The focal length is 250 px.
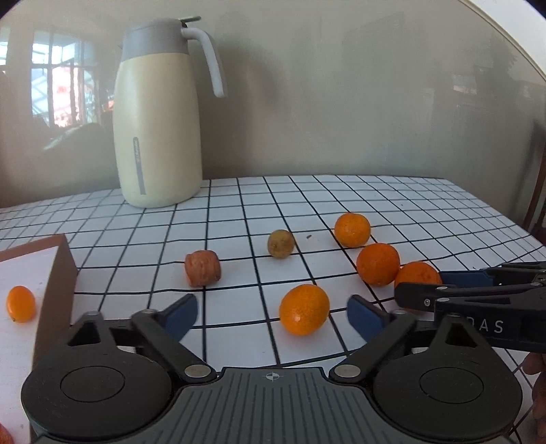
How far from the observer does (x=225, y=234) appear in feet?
0.930

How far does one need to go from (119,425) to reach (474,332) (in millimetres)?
112

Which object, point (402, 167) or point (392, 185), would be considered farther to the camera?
point (402, 167)

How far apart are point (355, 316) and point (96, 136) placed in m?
0.513

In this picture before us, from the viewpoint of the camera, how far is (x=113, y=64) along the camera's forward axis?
31.9cm

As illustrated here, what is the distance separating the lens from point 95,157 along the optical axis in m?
0.396

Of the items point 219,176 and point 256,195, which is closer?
point 256,195

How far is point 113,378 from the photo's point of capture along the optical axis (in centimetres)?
5.0

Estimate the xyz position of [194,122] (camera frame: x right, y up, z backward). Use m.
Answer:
(-0.111, 0.160, -0.323)

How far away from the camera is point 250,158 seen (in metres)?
0.466

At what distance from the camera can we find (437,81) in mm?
435

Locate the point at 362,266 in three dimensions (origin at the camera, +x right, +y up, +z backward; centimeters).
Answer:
(7.6, -2.5, -20.7)

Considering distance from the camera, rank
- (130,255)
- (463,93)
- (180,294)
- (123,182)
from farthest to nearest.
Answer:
(463,93)
(123,182)
(130,255)
(180,294)

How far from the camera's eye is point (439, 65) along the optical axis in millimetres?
413

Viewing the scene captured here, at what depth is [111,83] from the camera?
13.24 inches

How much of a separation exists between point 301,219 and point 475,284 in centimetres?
21.5

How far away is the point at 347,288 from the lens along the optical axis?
0.693ft

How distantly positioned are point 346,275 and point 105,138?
1.547 feet

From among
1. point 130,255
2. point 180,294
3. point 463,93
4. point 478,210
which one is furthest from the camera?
point 463,93

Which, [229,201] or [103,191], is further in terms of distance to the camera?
[103,191]

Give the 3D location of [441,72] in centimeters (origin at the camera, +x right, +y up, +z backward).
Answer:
(40.9, 39.8, -42.3)

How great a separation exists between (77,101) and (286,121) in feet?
1.377

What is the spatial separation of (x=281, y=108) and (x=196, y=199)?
0.231 m
